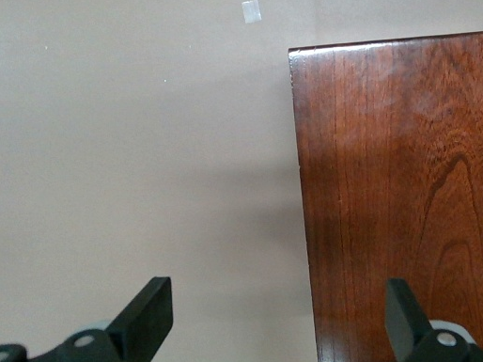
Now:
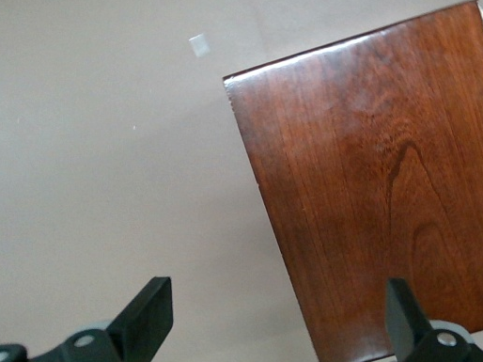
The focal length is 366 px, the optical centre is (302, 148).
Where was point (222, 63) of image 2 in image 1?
[270, 34]
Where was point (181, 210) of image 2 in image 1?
[195, 175]
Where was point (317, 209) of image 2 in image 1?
[353, 203]
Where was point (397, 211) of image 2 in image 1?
[433, 222]
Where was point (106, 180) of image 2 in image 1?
[124, 128]
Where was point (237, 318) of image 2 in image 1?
[227, 293]
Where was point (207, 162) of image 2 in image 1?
[231, 132]
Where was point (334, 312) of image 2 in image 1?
[344, 310]
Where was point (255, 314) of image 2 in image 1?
[246, 293]
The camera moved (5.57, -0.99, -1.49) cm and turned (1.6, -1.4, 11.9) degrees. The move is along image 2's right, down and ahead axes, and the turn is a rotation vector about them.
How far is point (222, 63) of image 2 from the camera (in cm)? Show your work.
Same point in image 1: (270, 34)
Lens distortion: small
With the camera's turn undone = (270, 34) rotated by (-1.6, 1.4, -11.9) degrees = (258, 53)
Disparity in x = 258 − 222 = 36 px
Pixels from centre = 258 − 302 = -44 px
Depth = (focal length × move right − pixels from centre × move ahead) ÷ disparity = (366 × 5.57 − (-44) × (-1.49)) ÷ 36 = (2038.62 − 65.56) ÷ 36 = 1973.06 ÷ 36 = 54.8 cm
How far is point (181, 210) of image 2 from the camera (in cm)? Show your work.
Same point in image 1: (195, 175)
Lens distortion: small
With the camera's turn undone = (195, 175) rotated by (-1.6, 1.4, -11.9) degrees = (213, 206)
Disparity in x = 213 − 181 = 32 px
Pixels from centre = 213 − 302 = -89 px
Depth = (focal length × move right − pixels from centre × move ahead) ÷ disparity = (366 × 5.57 − (-89) × (-1.49)) ÷ 32 = (2038.62 − 132.61) ÷ 32 = 1906.01 ÷ 32 = 59.6 cm
